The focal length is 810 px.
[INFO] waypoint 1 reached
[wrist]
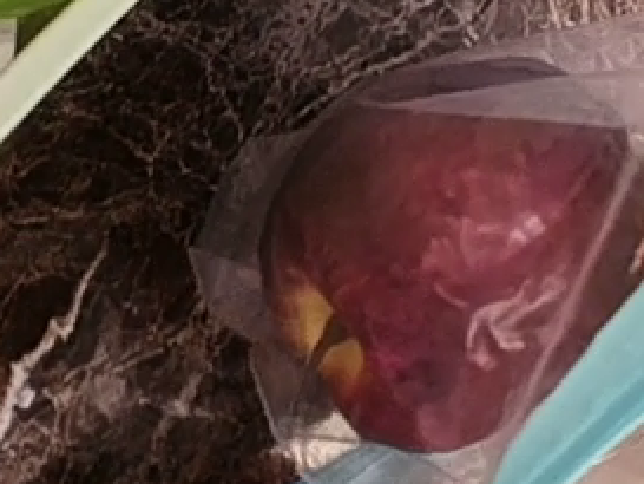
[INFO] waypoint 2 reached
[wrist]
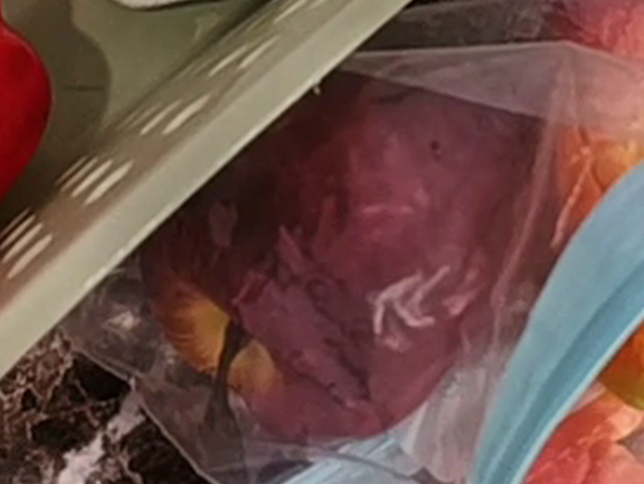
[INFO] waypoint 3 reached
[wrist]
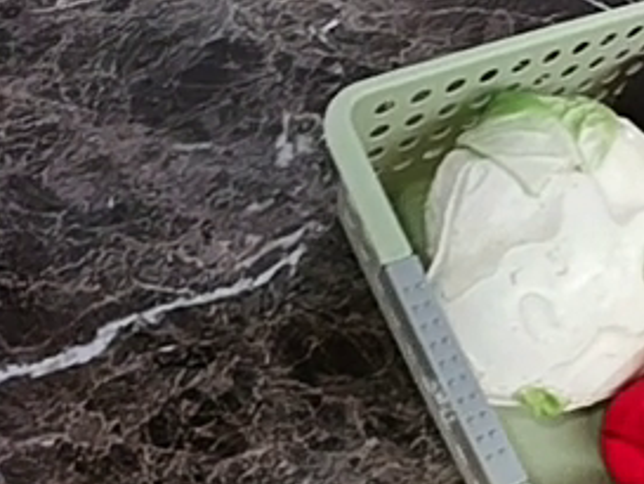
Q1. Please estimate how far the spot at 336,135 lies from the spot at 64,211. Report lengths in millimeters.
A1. 140

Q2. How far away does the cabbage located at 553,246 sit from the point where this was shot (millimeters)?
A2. 266

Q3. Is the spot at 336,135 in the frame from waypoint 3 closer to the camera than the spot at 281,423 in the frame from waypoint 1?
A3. No.

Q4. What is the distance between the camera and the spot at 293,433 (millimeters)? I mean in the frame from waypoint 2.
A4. 146

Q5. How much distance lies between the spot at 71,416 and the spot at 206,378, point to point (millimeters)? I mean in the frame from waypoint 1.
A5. 33

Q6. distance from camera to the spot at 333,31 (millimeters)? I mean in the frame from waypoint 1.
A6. 214

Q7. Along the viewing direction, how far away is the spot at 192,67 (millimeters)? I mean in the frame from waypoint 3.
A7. 375

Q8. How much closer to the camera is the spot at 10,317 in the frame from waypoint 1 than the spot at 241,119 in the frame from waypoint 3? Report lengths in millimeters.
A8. 200

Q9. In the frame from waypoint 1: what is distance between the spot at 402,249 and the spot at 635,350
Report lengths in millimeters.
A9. 57

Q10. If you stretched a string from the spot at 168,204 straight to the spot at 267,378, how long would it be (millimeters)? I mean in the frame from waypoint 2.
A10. 56

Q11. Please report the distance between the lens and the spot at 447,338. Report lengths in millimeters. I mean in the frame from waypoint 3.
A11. 245

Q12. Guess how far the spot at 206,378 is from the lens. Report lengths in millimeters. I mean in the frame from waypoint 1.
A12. 187

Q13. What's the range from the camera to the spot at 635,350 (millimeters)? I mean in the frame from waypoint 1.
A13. 78

